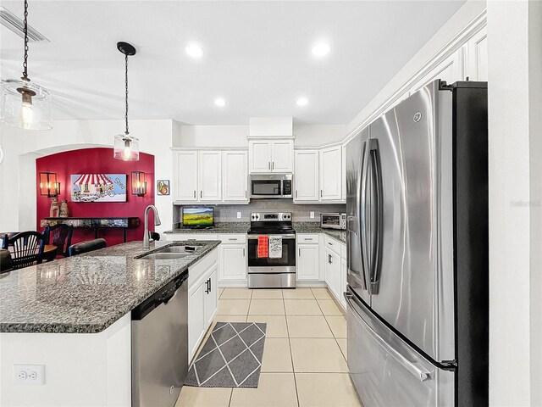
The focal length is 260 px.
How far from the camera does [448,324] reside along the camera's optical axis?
1023mm

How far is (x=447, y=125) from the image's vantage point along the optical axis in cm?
102

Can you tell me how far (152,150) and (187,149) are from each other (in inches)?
24.2

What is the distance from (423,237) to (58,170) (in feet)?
22.6

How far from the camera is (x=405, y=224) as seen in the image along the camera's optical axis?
1.20m

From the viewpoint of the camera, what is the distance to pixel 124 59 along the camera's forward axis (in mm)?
2629

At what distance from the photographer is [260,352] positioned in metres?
2.31

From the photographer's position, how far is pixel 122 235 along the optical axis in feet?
18.0

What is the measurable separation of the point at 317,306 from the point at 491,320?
2624mm

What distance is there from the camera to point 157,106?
3850mm

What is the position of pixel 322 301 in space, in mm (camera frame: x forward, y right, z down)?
(3545, 711, 1358)

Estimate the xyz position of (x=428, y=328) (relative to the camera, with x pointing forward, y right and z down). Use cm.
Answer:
(107, 66, 53)

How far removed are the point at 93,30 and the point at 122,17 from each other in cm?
38

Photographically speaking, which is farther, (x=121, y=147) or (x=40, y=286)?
(x=121, y=147)

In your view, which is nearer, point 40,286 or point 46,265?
point 40,286

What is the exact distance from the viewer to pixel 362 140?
5.26ft

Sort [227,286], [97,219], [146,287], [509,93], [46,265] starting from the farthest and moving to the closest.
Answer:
[97,219] > [227,286] > [46,265] > [146,287] > [509,93]

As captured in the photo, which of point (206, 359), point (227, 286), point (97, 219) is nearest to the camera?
point (206, 359)

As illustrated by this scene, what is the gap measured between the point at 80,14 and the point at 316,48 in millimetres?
1942

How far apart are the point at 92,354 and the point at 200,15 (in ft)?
7.40

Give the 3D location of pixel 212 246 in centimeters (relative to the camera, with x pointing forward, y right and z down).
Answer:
(258, -59, 43)

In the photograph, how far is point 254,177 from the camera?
438 centimetres

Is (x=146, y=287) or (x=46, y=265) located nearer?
(x=146, y=287)
